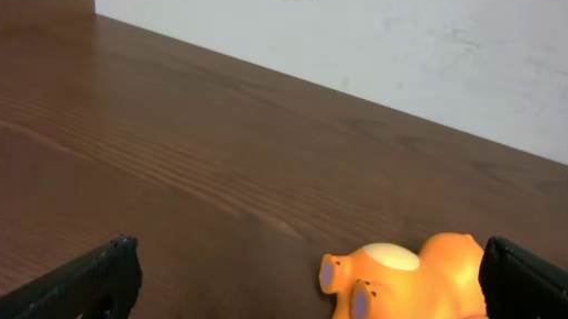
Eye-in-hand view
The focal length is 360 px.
- Can you tell me the distance from the gripper's fingers to the toy at column 399, row 288?
A: 0.098 m
B: 0.147 m
C: 0.043 m
D: 0.065 m
- B
